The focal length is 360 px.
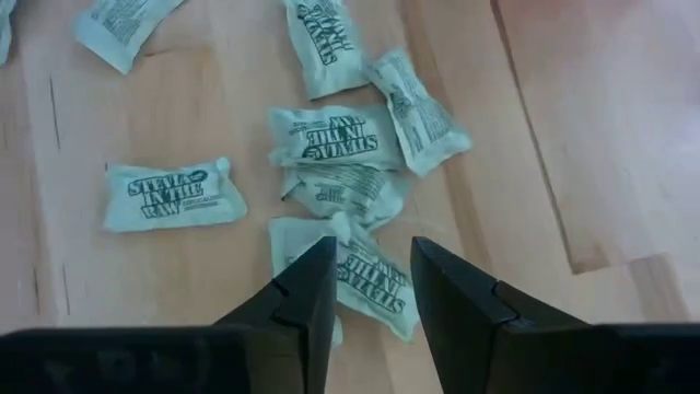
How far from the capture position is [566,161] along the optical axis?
0.158 metres

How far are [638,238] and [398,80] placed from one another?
12.5 centimetres

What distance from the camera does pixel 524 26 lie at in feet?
0.543

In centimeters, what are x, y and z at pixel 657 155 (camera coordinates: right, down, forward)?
(14.0, -1.8, 15.8)

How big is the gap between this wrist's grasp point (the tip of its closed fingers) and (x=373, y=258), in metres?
0.035

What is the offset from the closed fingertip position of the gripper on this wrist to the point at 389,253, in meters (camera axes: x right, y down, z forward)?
(0.008, 0.006, 0.045)

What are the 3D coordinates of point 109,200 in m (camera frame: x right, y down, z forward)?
(-0.098, 0.002, 0.146)

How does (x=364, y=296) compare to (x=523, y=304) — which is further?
(x=364, y=296)

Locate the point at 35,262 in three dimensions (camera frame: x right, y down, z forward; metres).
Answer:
(-0.136, 0.029, 0.154)

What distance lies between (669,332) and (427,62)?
14.8 cm

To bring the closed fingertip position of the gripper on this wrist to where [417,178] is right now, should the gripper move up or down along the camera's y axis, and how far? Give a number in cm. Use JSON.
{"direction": "up", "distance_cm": 2.6}

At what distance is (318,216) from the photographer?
151 mm

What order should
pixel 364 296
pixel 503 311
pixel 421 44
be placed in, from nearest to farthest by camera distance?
1. pixel 503 311
2. pixel 364 296
3. pixel 421 44

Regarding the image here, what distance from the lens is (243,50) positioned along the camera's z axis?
164mm

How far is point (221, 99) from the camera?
162mm

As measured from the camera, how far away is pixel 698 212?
0.155m

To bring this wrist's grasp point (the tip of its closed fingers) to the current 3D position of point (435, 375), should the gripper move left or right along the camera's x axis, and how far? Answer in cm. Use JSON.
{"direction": "right", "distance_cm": 2.7}

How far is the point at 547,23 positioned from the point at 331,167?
0.123 meters

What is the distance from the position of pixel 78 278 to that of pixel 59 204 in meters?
0.034

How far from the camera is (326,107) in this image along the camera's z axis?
15.3 centimetres

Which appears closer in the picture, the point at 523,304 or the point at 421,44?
the point at 523,304

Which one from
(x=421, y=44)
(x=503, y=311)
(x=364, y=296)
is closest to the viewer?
(x=503, y=311)

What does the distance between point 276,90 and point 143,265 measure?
96 millimetres

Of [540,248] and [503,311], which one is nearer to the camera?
[503,311]

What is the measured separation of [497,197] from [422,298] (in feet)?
0.268

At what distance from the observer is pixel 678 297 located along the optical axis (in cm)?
15.1

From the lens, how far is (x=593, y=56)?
0.537ft
